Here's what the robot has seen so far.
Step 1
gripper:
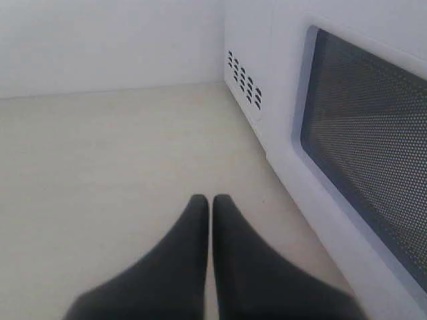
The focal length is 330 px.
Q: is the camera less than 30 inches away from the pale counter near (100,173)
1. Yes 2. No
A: 1
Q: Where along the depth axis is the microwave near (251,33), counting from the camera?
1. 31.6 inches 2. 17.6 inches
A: 2
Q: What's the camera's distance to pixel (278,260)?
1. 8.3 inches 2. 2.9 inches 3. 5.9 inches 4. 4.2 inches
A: 2
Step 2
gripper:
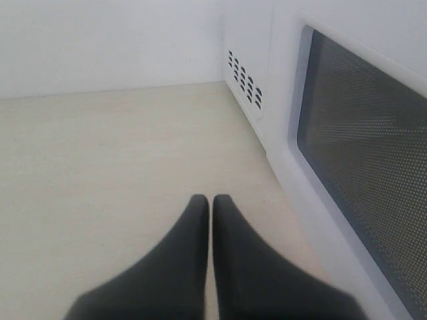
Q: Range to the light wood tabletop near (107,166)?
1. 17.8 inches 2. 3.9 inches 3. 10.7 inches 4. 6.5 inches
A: 1
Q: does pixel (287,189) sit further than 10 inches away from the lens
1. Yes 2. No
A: 1
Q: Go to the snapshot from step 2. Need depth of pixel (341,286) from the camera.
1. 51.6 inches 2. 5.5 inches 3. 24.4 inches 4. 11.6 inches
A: 4
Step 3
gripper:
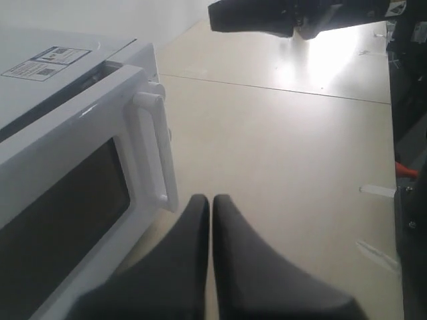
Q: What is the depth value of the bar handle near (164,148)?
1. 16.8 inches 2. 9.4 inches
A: 1
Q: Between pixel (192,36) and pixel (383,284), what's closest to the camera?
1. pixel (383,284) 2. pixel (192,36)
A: 1
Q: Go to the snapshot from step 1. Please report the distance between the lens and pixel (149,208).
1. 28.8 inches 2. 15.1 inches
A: 2
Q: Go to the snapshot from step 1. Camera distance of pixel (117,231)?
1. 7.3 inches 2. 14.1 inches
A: 2
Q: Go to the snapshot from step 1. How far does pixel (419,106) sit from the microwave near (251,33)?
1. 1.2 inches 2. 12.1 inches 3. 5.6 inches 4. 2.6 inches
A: 2
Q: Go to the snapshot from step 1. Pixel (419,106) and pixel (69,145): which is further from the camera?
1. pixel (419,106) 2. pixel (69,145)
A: 2
